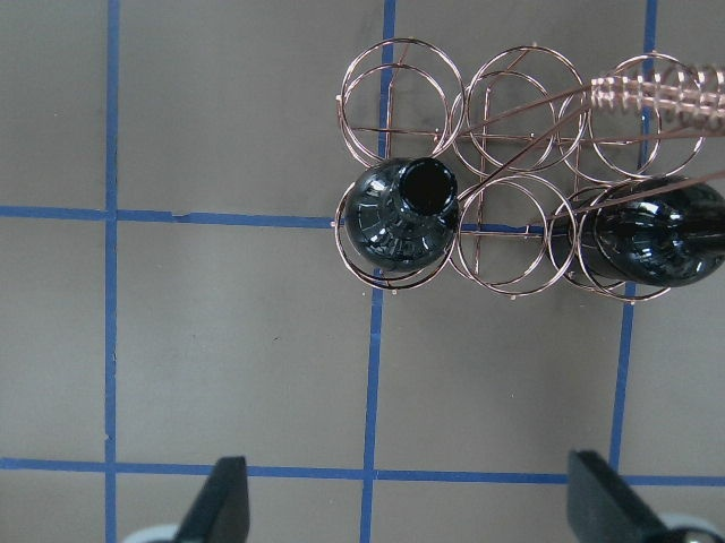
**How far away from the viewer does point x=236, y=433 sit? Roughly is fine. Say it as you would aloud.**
nineteen inches

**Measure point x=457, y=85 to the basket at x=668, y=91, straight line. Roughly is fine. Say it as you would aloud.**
thirteen inches

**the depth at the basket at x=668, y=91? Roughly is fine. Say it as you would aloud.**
six inches

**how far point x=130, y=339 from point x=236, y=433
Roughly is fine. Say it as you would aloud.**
five inches

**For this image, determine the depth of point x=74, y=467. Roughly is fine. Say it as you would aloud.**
nineteen inches

